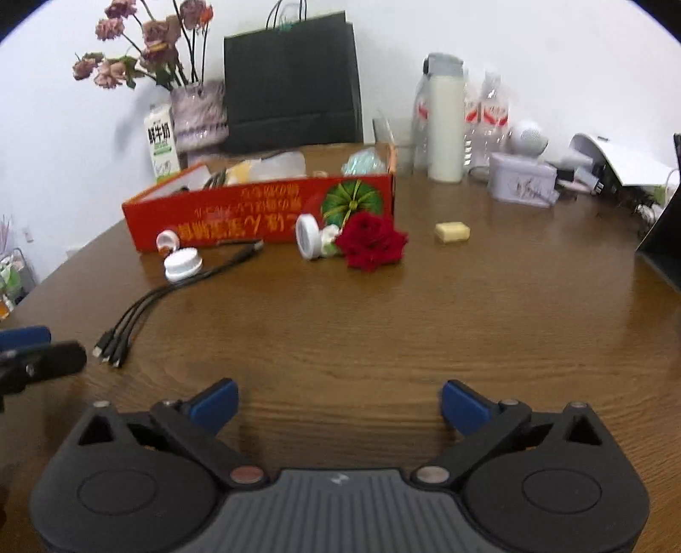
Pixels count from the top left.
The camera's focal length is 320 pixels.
> Tell me how far into the scene the point at <355, 429> sits, measured from the camera.
14 cm
> The point at <454, 78> is less than 90 cm from camera, true? Return a boolean.
True
> Between the point at <503, 218> and the point at <413, 307>, how far is it?
23 cm
> how far the point at <327, 102> from the point at <136, 329>
47 cm
